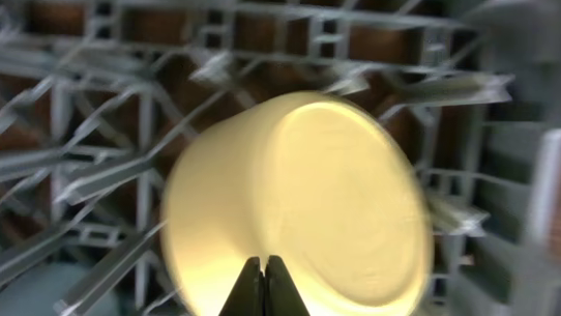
Input: Say which is more distant from the camera: the surface at (267, 147) or the surface at (359, 50).
Output: The surface at (359, 50).
Input: What depth does the camera see the surface at (136, 128) at? Use inches. No need to be exact.
Output: About 8 inches.
Input: depth of the surface at (154, 116)
Use inches. No need to be exact.
Output: About 8 inches.
Input: Work out how far the surface at (359, 50) is from the surface at (30, 292). Use inches. No need to be exact.
Output: About 10 inches.
Input: Is the surface at (439, 111) at less than 13 inches from the camera? Return a boolean.
Output: True
Input: Depth reading at the surface at (481, 175)? Use inches. No need to be exact.
Output: About 8 inches.
Input: i need the depth for the surface at (30, 292)
Use inches. No need to be exact.
Output: About 7 inches.
